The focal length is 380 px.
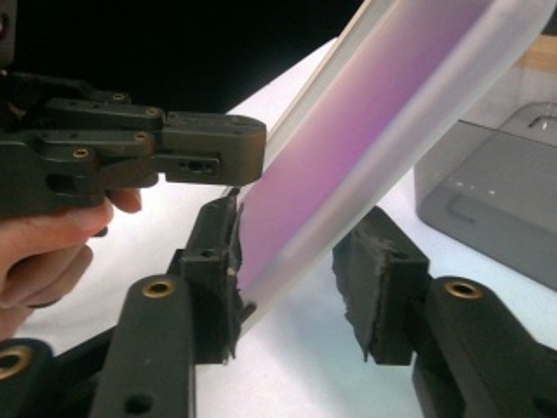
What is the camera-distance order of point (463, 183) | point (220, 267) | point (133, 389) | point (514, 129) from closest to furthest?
point (133, 389) → point (220, 267) → point (463, 183) → point (514, 129)

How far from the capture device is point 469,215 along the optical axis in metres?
0.239

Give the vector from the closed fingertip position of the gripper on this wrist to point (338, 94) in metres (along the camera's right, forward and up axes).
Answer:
(0.021, 0.024, 0.047)

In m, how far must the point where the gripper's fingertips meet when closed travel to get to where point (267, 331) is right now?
0.161

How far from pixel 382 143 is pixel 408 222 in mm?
213

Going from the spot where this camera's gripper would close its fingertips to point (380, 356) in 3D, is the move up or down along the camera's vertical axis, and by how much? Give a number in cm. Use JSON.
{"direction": "down", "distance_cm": 2.6}

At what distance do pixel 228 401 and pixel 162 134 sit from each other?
0.565ft

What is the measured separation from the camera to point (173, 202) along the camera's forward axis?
37.5 centimetres

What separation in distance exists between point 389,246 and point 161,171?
0.094 meters

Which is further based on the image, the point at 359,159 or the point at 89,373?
the point at 359,159

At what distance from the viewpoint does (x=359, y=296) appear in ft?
0.292

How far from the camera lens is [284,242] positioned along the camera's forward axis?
0.344 ft

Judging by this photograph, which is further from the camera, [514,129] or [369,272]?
[514,129]

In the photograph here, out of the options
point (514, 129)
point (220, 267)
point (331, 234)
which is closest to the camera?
point (220, 267)

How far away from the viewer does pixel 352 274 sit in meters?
0.092

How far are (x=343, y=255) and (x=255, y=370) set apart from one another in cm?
16.9

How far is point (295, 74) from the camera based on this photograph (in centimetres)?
48.9

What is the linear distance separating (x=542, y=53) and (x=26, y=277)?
0.391 m

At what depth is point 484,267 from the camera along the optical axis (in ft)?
0.810

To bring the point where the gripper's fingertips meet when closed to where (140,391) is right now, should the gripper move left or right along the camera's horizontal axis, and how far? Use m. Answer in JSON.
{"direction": "left", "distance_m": 0.018}

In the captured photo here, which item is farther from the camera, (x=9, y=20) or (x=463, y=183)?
(x=463, y=183)

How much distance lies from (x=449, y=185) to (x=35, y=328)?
0.339m

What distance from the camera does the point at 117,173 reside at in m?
0.131

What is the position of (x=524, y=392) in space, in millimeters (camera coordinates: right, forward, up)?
(31, 49, -23)

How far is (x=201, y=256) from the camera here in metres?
0.074

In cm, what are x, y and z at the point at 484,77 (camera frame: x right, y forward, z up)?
(4.0, 7.7, 2.6)

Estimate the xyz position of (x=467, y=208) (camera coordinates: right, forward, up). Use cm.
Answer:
(11.3, 23.6, 0.1)
